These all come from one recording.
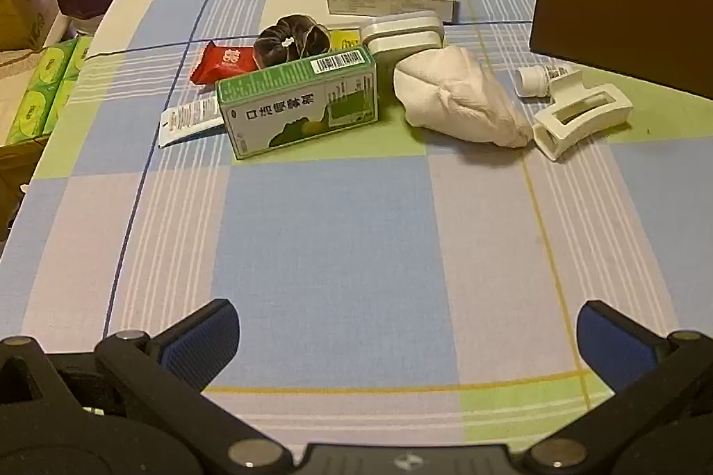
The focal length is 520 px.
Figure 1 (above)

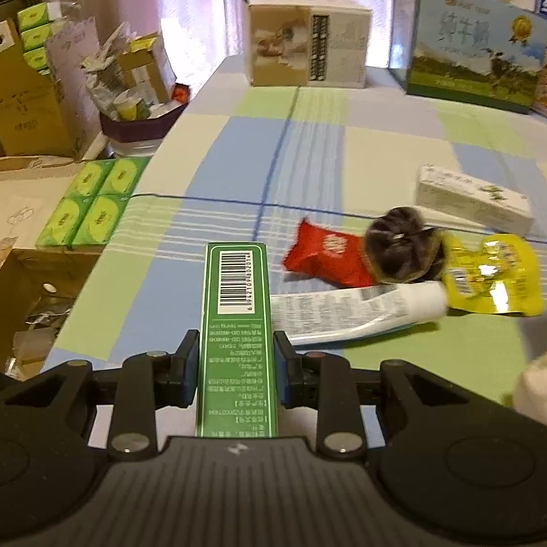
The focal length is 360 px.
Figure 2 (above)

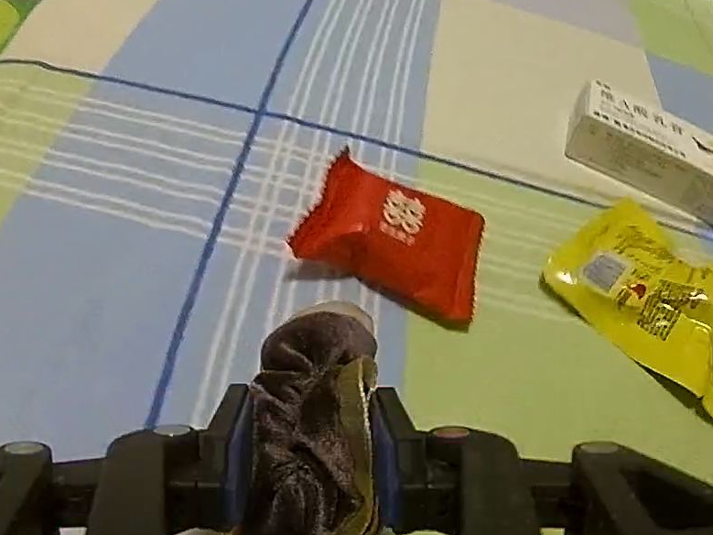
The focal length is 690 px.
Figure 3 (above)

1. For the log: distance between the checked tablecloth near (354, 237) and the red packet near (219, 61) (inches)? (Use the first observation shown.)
8.2 inches
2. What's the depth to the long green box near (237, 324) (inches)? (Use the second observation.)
5.9 inches
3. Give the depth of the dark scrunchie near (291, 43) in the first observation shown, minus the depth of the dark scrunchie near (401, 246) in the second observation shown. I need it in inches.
7.2 inches
